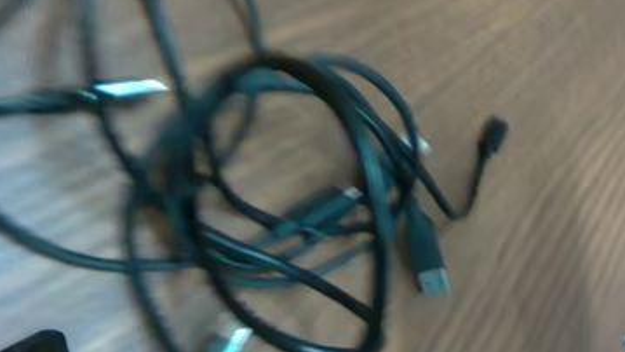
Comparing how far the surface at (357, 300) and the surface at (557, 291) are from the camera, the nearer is the surface at (357, 300).
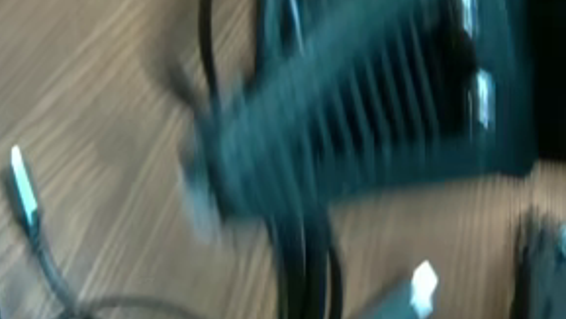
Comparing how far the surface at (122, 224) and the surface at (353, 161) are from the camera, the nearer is the surface at (353, 161).
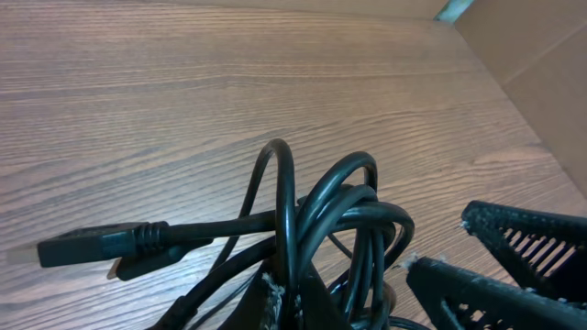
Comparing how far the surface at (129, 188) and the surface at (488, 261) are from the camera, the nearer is the surface at (129, 188).
